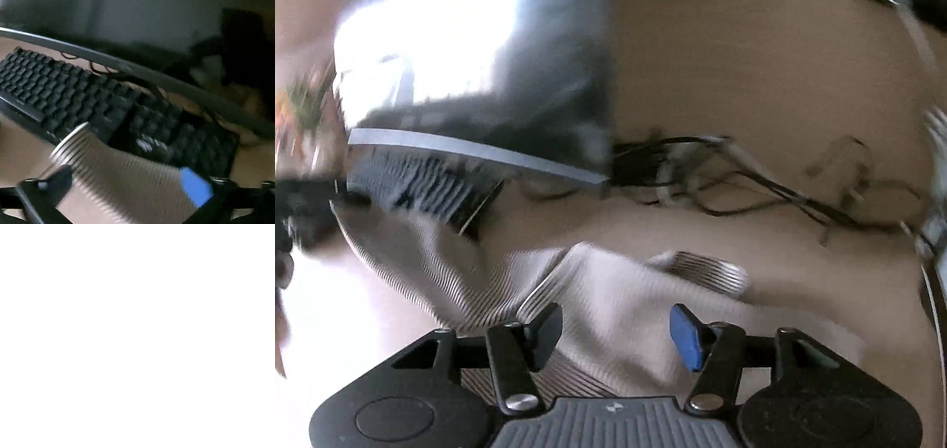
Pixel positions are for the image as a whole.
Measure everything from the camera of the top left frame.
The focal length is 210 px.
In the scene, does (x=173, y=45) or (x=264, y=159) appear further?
(x=264, y=159)

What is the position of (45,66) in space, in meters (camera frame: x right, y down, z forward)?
(-0.154, -0.078, 0.330)

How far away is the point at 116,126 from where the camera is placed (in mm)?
261

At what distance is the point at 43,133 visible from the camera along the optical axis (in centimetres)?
25.7

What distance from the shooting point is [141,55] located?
9.76 inches

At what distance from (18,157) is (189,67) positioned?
0.244 m

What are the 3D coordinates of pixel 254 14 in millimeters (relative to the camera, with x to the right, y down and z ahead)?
(120, -99, 175)

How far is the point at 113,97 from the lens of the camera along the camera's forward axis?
0.963 feet

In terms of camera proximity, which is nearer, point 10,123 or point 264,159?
point 10,123

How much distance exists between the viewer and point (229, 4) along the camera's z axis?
0.597ft

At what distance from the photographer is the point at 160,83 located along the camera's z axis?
25.4 centimetres

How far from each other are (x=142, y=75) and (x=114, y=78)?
0.092m

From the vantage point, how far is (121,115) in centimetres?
27.2

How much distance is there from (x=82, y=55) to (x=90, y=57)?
0.013 metres

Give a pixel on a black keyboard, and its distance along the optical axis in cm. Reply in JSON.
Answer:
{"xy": [83, 102], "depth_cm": 28.7}

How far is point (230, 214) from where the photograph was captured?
2.69 inches

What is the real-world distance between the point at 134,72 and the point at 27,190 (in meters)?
0.203

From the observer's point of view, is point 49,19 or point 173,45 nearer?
point 173,45
